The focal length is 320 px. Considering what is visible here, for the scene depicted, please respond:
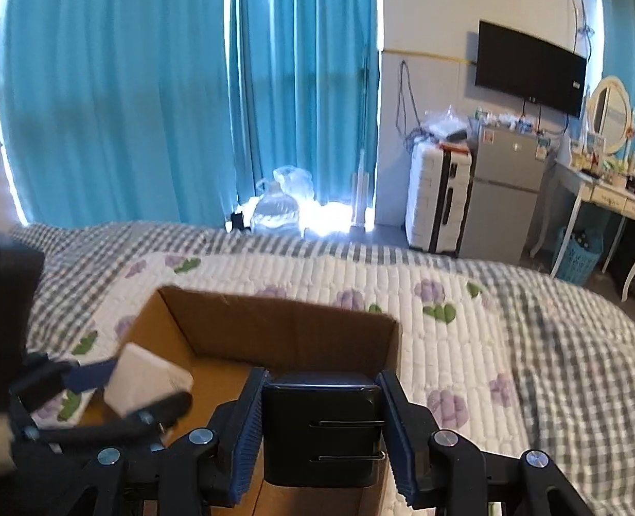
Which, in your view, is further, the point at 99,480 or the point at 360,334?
the point at 360,334

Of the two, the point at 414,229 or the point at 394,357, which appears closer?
the point at 394,357

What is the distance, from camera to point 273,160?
215.0 cm

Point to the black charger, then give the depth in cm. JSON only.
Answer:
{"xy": [321, 432], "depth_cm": 9.3}

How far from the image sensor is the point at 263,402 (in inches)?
3.77

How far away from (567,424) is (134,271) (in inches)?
24.19

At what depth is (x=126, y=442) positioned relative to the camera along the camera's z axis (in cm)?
10.8

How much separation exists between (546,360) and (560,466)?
0.150 metres

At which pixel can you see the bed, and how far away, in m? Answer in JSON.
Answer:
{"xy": [555, 339], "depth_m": 0.317}

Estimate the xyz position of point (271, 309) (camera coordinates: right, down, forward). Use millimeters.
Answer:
(-37, 42, 252)

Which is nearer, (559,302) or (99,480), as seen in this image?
(99,480)

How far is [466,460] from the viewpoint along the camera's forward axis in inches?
2.27

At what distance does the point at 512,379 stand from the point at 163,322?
0.379m

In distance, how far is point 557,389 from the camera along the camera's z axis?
272 millimetres

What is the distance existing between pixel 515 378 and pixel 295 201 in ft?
4.572

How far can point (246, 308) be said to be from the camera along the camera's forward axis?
256 mm

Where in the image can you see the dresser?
[622,179]

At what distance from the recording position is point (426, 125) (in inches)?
62.20

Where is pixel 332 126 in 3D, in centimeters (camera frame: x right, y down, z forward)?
(9.2, -86.7, 196.8)

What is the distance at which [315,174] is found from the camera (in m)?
2.132
